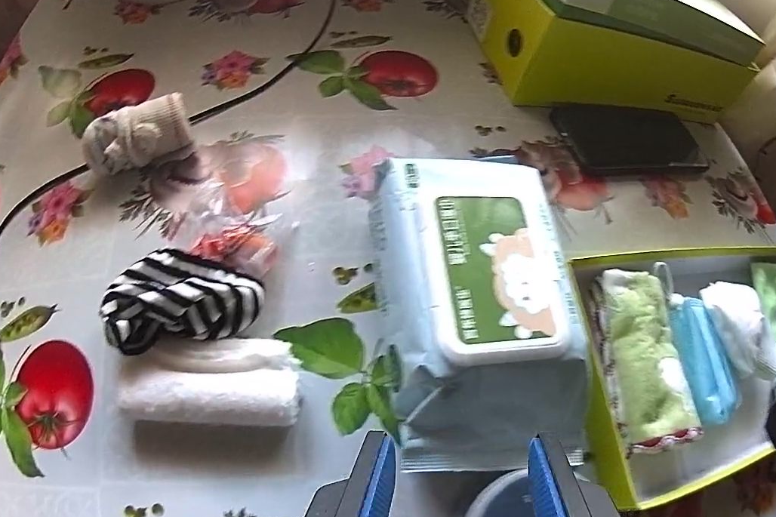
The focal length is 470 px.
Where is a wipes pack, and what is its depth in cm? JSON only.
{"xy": [475, 296], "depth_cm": 20.8}
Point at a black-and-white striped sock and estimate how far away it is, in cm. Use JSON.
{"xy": [173, 293], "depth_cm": 19.4}
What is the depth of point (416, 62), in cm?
35.8
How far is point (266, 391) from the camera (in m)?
0.21
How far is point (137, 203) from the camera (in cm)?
25.1
